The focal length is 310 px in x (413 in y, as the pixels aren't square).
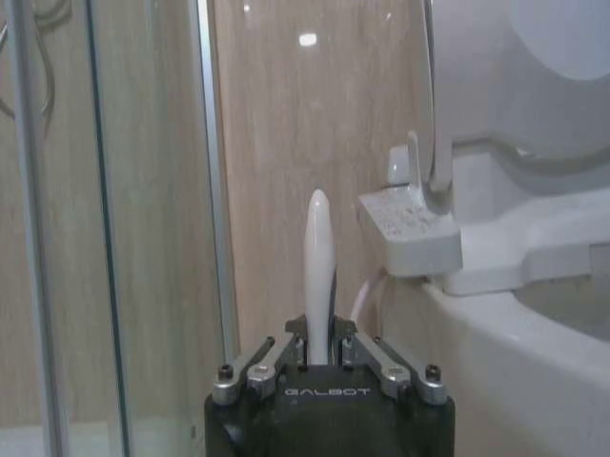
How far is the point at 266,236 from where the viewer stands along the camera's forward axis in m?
0.785

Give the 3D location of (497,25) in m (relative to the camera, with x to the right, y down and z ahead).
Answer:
(0.227, -0.188, 0.370)

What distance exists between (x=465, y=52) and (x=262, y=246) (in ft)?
1.799

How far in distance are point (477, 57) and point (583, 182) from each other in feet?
0.611

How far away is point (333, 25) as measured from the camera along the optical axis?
0.768 metres

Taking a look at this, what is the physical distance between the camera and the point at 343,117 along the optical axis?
76.7 centimetres

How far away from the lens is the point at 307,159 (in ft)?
2.537

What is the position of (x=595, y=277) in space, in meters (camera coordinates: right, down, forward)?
(0.310, 0.036, 0.333)

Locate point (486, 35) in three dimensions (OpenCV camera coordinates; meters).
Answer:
(0.214, -0.178, 0.369)

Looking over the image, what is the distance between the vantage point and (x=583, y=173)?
1.288 ft

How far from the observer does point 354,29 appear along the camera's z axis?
0.764m

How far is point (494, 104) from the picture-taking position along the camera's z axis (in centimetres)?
37.2

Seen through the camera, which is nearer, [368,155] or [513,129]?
[513,129]

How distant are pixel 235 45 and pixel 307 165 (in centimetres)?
29.7

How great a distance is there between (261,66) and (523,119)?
600 millimetres

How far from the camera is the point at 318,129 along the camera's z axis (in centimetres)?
77.1

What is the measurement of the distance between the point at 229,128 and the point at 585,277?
2.367ft

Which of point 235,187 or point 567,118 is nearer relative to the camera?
point 567,118

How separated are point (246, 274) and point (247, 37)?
453mm

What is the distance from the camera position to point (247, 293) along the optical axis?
0.790 m

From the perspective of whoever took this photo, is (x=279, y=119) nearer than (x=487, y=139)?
No
